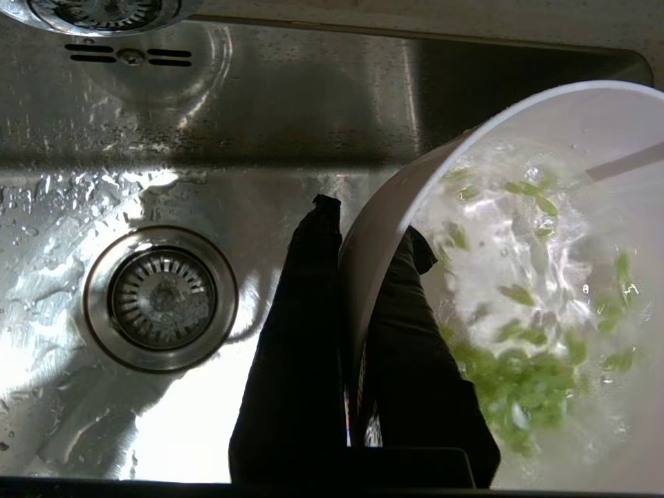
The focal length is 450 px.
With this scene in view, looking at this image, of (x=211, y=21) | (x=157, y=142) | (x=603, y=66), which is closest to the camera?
(x=211, y=21)

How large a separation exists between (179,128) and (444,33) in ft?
0.546

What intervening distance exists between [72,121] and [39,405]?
21.4 cm

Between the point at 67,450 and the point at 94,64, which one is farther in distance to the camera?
the point at 67,450

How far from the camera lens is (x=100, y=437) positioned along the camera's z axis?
13.30 inches

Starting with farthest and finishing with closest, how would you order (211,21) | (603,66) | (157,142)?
(157,142)
(603,66)
(211,21)

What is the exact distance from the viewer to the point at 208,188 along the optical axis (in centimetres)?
36.0

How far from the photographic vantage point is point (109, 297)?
339mm

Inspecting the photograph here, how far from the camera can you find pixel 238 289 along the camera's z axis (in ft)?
1.214

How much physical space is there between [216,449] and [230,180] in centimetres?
22.3

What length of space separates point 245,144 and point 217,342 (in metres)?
0.162

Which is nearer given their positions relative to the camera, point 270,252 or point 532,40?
point 532,40

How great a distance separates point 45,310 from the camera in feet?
1.051

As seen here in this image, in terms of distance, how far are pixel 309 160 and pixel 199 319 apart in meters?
0.159

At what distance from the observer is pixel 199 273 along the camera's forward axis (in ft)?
1.186

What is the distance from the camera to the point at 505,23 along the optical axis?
0.196m

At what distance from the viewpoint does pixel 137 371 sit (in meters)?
0.347

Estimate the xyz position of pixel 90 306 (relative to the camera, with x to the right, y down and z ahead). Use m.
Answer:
(-0.185, 0.044, 0.333)

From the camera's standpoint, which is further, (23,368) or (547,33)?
(23,368)

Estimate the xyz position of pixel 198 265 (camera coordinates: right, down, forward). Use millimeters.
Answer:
(-109, 13, 361)

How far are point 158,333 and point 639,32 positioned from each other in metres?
0.350

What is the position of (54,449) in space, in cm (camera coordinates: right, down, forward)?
(-21.0, 15.2, 32.5)

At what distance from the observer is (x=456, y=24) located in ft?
0.638
